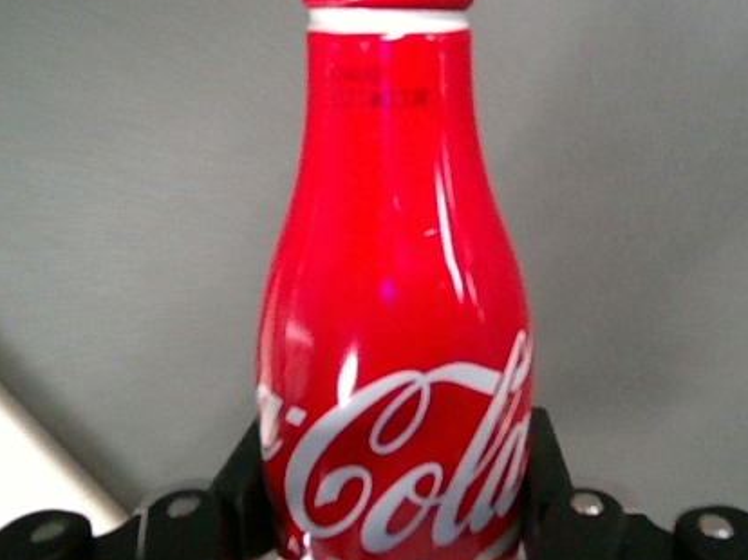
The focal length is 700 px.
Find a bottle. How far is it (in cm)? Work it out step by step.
Position in the image: (396, 329)
Endpoints: (273, 261), (514, 261)
Size in pixels = 514 - 273 = 241 px
Physical size ≈ 3.9 cm
Distance = focal length × physical size / size in pixels = 700 × 3.9 / 241 = 11.3 cm
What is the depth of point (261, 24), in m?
0.237
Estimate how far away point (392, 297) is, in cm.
10.3
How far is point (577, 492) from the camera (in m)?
0.109
